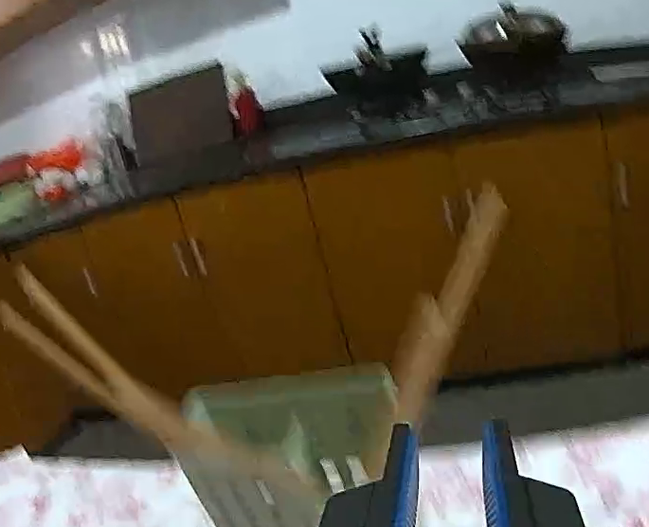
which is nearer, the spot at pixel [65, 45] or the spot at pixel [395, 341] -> The spot at pixel [395, 341] is closer to the camera.
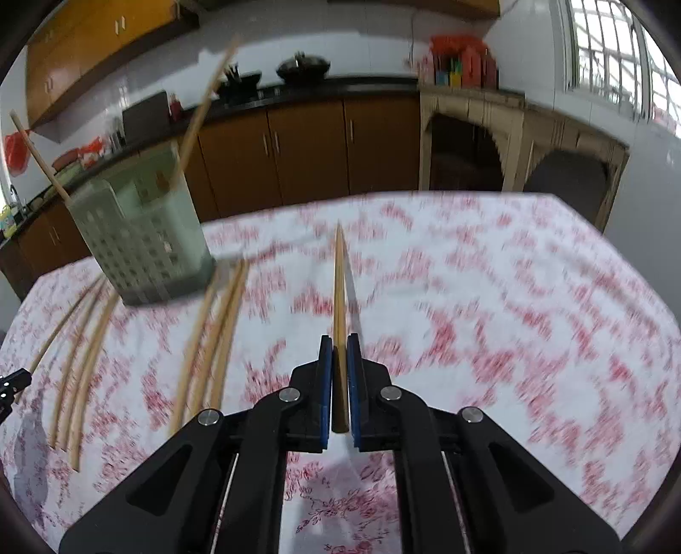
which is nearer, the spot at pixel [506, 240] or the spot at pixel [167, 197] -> The spot at pixel [167, 197] is closer to the camera.
